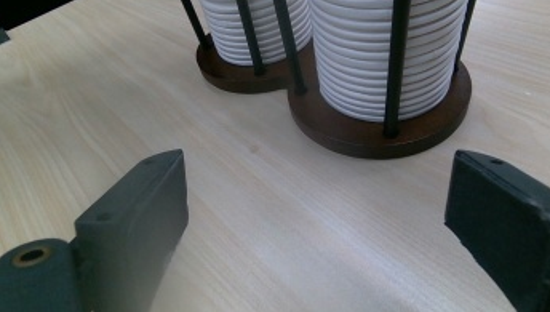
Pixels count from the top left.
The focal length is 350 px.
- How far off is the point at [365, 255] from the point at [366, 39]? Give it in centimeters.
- 9.4 centimeters.
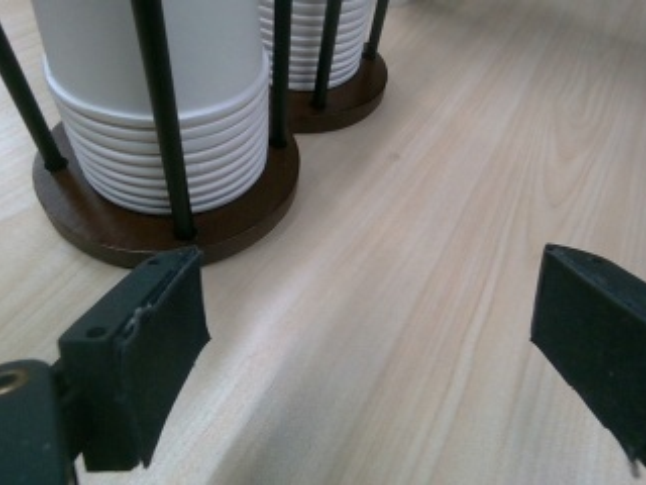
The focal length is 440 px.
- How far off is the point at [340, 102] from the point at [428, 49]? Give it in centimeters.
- 11.6 centimeters.
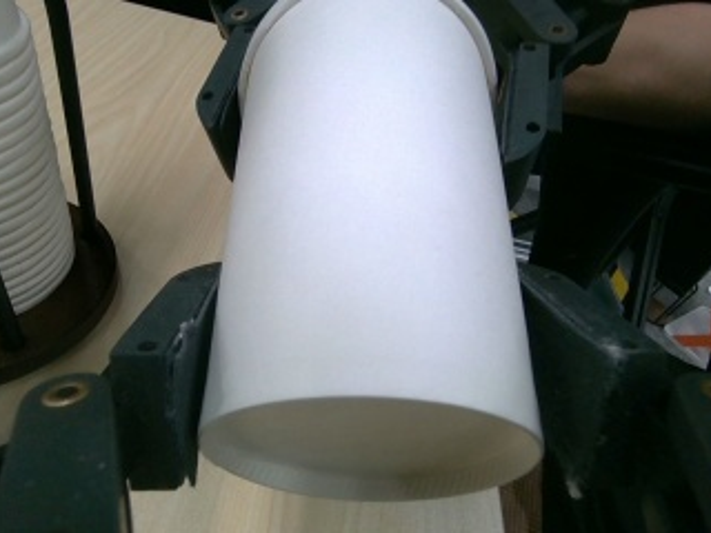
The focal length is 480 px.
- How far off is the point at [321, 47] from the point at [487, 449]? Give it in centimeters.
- 7.3 centimeters.
